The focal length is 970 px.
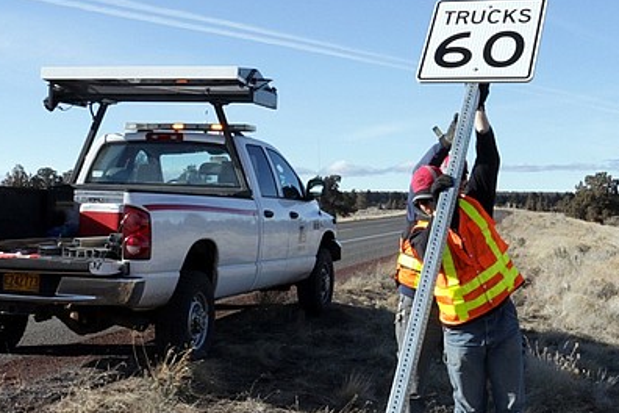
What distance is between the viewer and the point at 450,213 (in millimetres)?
4226

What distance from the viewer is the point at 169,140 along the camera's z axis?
9325 millimetres

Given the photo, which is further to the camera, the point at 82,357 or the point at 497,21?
the point at 82,357

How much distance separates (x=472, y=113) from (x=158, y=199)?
12.4 feet

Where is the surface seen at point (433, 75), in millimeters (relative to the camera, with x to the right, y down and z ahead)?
(532, -559, 4170)

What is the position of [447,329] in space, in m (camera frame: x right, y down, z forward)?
(0.73, 0.65, 5.16)

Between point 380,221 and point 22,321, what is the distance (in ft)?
151

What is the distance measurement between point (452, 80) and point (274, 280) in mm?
6056

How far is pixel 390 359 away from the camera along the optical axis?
358 inches

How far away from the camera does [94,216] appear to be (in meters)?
7.87

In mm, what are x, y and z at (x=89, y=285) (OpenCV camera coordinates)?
(-1619, 582, 7157)

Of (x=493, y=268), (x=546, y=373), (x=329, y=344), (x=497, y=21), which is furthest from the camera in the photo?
(x=329, y=344)

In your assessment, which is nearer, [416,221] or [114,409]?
[416,221]

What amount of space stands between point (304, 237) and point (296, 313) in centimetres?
120

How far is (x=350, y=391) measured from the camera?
24.4 feet

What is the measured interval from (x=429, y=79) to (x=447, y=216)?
1.96 feet

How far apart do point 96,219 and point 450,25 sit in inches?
175

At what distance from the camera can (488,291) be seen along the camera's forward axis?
16.5 ft

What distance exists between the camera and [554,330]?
11.7m

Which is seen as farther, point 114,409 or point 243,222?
point 243,222

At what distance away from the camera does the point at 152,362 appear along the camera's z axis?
26.7 ft

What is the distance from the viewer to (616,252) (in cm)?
2760

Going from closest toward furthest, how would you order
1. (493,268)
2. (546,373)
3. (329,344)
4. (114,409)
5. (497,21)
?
1. (497,21)
2. (493,268)
3. (114,409)
4. (546,373)
5. (329,344)
